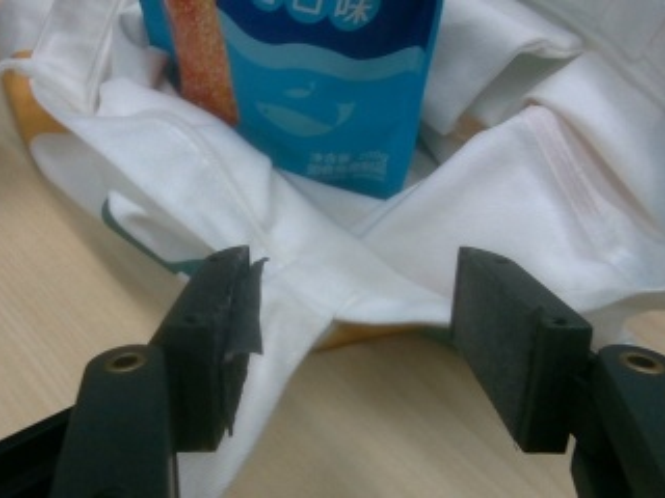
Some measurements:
how far apart point <445, 260> and point <597, 443>
1. 6.4 cm
2. 11.9 cm
2.
I want to know how far point <231, 202> is from the camera.
1. 53.8 cm
2. 29.4 cm
3. 8.8 cm
4. 16.1 cm
4.
distance camera point <597, 443>
1. 6.8 cm
2. 4.7 cm
1.
Give the 3D distance separating point <231, 202> and point <661, 233>.
1. 150.9 cm
2. 72.1 cm
3. 34.5 cm
4. 16.5 cm
4.
